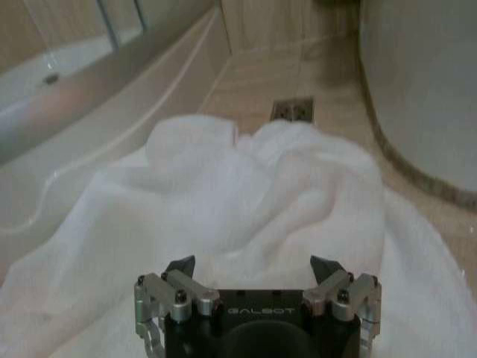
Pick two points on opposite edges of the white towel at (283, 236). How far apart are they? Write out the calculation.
Actual size ≈ 59.3 cm
Opposite edges: (52, 236), (439, 236)
Size in pixels = 439 - 52 = 387 px
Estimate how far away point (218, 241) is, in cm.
32.4
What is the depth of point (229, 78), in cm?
78.6
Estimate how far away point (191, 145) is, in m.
0.41
